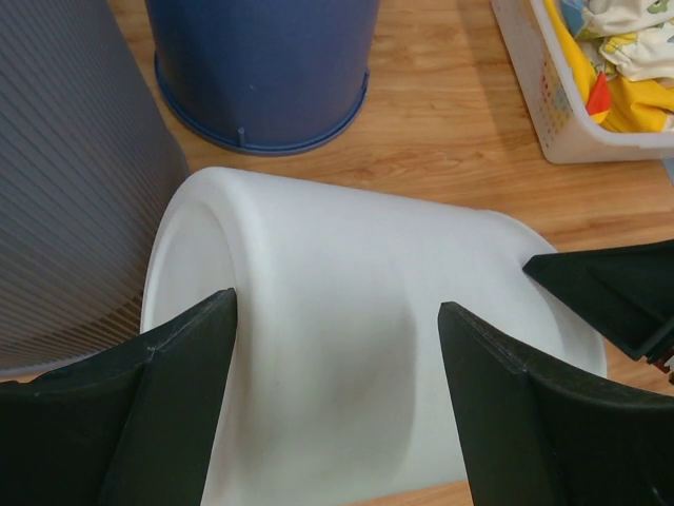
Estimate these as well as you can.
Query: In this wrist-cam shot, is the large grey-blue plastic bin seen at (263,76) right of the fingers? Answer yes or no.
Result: no
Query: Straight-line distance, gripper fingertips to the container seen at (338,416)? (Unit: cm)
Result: The fingertips are 3.8 cm from the container seen at (338,416).
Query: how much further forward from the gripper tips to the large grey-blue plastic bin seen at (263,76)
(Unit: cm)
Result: I'd say 26.0 cm.
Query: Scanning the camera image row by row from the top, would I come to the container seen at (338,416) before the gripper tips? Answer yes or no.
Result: No.
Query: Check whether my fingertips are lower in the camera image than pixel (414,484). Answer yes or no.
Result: No.
